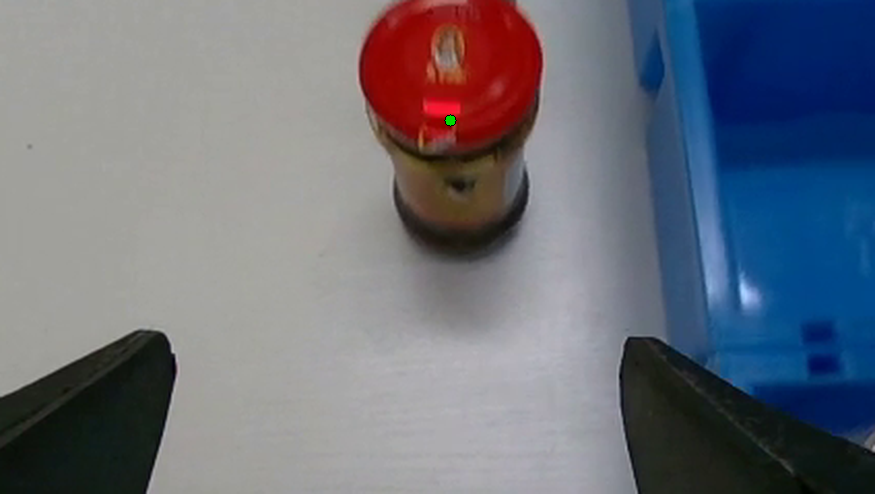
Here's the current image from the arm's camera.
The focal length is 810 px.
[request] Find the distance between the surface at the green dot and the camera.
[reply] 0.279 m
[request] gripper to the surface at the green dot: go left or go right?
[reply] Right
